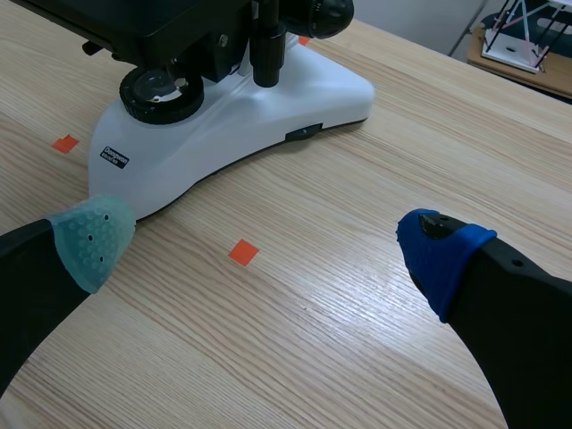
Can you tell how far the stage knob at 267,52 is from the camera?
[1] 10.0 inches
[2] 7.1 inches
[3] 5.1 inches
1
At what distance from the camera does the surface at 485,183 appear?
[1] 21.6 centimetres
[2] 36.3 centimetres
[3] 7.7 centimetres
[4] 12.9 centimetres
2
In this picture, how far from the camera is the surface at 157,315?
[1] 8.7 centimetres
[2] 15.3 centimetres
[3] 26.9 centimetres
3
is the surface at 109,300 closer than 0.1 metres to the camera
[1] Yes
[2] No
2
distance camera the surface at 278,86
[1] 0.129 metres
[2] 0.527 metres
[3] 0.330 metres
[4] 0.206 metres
3
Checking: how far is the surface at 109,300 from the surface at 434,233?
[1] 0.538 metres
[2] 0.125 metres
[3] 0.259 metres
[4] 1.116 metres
3
